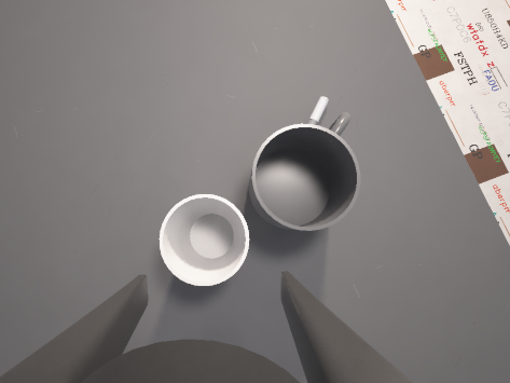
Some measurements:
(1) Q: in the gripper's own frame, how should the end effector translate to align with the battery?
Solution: right: 11 cm / up: 11 cm
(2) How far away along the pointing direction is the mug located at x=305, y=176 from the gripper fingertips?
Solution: 18 cm
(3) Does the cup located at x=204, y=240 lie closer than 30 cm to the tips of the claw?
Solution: yes
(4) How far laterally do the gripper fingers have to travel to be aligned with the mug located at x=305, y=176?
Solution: right: 9 cm
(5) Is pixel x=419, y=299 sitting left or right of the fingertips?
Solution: right
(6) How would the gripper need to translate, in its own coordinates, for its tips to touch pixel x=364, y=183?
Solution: right: 16 cm / up: 3 cm / forward: 18 cm
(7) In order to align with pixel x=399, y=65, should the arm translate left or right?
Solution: right
